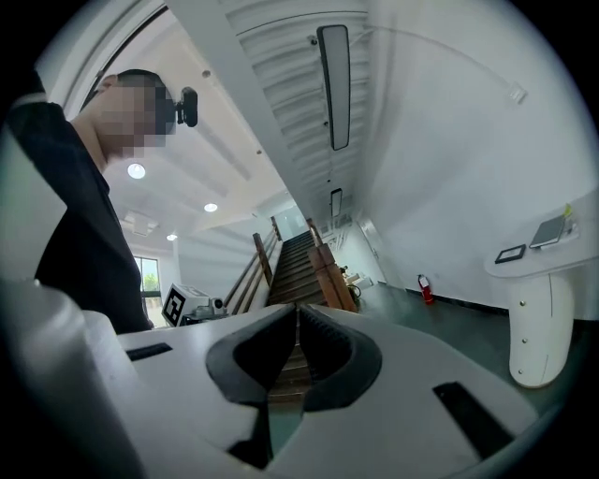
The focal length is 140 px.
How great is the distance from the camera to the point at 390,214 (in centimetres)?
203.2

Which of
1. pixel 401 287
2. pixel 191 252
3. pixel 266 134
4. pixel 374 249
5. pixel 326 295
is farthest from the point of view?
pixel 374 249

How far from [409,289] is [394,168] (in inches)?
86.49

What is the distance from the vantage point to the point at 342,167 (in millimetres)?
2231

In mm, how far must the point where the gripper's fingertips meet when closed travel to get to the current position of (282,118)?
1646

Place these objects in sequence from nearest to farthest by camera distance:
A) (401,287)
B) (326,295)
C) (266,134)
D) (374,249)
1. (326,295)
2. (266,134)
3. (401,287)
4. (374,249)

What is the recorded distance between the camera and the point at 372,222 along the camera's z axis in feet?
9.404

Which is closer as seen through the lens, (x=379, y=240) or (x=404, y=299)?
(x=404, y=299)

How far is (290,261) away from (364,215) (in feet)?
7.020

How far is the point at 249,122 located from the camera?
3.026 feet

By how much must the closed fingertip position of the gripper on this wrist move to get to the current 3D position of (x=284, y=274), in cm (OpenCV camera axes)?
(-34.1, 75.1, 300.2)

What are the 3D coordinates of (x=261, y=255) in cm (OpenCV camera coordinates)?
(-89.5, 39.3, 317.6)

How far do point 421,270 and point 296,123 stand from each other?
99.47 inches

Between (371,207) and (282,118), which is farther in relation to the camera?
(371,207)

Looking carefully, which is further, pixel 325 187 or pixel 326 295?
pixel 325 187

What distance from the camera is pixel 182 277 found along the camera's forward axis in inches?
47.55

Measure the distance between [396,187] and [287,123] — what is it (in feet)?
5.015

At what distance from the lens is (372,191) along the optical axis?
229.6 centimetres

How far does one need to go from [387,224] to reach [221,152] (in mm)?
4428

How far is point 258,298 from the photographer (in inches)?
89.02

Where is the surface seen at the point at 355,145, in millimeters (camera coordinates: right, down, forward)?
(819, -1401, 1817)

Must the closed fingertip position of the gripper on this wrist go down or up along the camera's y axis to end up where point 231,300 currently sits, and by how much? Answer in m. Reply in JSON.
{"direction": "down", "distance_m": 0.788}

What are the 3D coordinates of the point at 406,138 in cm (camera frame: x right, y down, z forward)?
(103.0, -97.2, 100.8)

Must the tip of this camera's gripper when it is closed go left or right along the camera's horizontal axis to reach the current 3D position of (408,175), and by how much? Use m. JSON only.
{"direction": "right", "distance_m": 1.198}

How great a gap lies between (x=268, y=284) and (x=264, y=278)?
0.518ft

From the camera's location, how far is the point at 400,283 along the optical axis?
2.579 metres

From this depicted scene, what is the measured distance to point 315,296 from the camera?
2.216m
